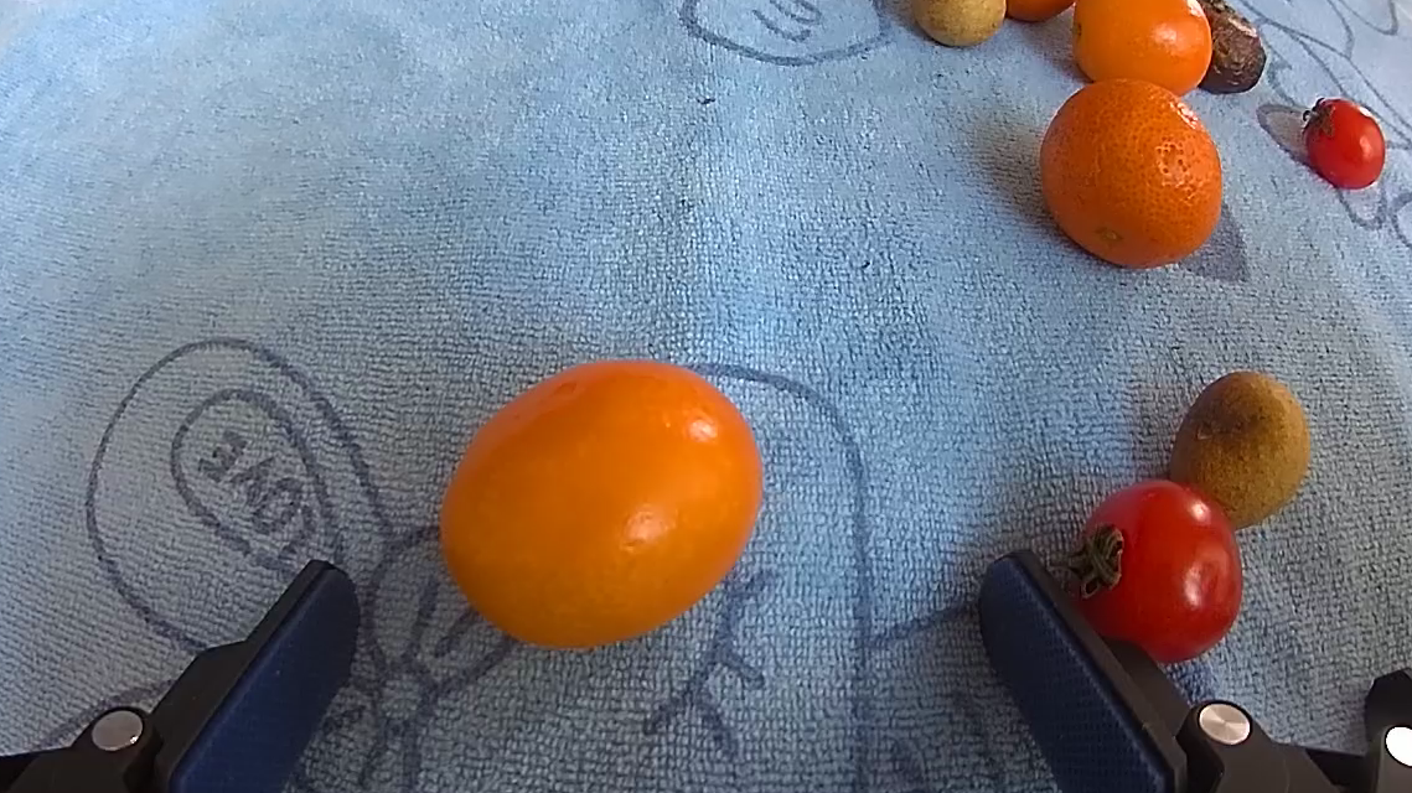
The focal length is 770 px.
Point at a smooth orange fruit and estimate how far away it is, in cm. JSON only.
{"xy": [603, 501], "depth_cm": 8.8}
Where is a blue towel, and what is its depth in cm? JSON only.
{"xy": [438, 65], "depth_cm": 18.9}
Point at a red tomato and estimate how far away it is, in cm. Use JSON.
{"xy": [1154, 568], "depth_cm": 8.7}
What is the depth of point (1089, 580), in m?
0.094
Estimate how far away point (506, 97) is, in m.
0.179
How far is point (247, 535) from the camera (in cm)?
11.5
